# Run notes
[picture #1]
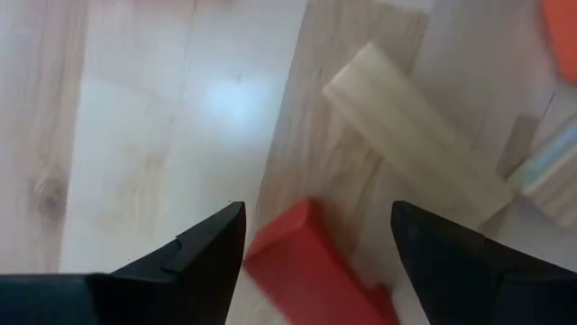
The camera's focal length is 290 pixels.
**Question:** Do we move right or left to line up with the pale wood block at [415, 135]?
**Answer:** right

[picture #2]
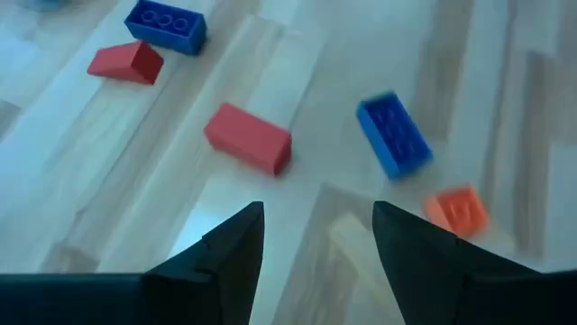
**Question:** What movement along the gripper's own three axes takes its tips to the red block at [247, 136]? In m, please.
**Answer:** left 0.043, up 0.001, forward 0.116

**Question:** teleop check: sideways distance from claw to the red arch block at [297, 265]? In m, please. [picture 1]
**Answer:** left 0.008

